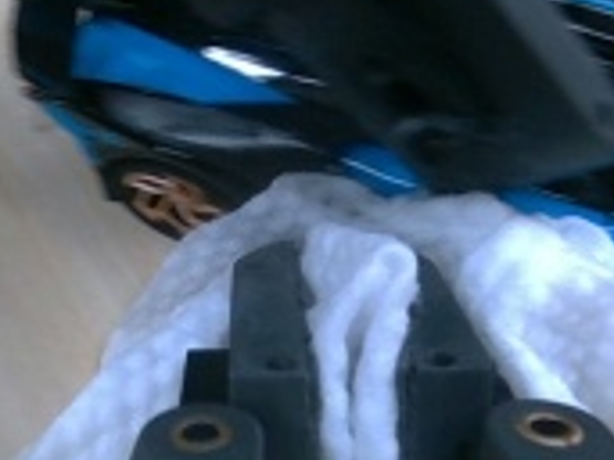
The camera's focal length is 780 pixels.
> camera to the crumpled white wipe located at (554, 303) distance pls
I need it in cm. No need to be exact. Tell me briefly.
8 cm.
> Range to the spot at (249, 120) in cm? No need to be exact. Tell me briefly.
Its depth is about 11 cm.
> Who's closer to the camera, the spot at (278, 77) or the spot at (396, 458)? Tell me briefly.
It looks like the spot at (396, 458) is nearer.
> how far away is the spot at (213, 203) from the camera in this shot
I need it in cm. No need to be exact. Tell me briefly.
About 11 cm.
